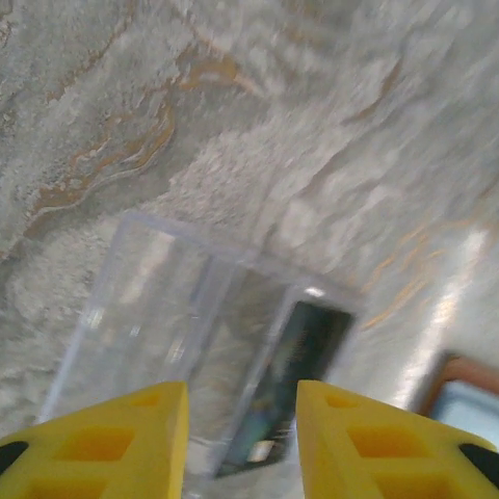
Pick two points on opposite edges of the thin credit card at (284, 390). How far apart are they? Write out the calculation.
Physical span ≈ 9.8 cm
Endpoints: (245, 470), (326, 308)
Span in pixels = √((326 - 245)² + (470 - 308)²) = 181 px
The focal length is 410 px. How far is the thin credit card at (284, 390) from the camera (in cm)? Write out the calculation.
Distance = focal length · physical span / span in pixels = 410 · 9.8 / 181 = 22.2 cm
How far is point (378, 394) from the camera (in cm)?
21.3
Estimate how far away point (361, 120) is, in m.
0.20
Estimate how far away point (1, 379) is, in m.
0.21
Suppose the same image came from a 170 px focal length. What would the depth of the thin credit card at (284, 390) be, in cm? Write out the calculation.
Distance = focal length · physical span / span in pixels = 170 · 9.8 / 181 = 9.2 cm
